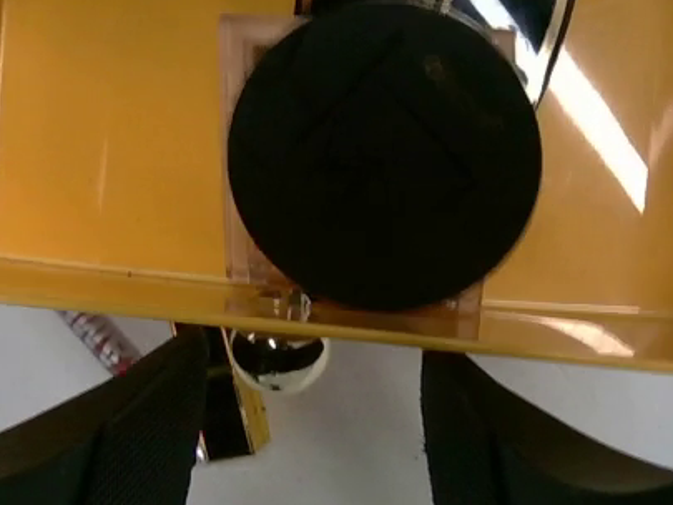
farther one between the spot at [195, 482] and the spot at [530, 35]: The spot at [195, 482]
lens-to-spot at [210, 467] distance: 0.288 m
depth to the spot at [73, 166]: 0.189 m
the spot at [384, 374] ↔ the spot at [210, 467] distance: 0.090 m
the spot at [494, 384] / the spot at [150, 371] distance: 0.058 m
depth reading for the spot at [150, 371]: 0.111 m
